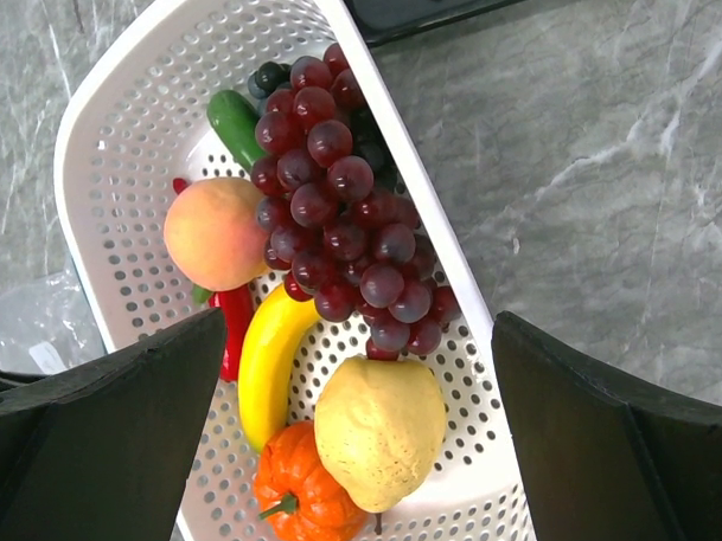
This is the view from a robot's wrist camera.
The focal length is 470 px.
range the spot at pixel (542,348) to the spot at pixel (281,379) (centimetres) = 24
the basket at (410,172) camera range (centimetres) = 20
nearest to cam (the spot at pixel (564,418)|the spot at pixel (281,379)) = spot at pixel (564,418)
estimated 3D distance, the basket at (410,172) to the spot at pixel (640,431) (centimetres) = 15
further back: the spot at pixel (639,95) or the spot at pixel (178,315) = spot at pixel (178,315)
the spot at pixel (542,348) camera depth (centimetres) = 11
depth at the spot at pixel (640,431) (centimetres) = 6
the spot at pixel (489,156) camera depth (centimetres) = 27
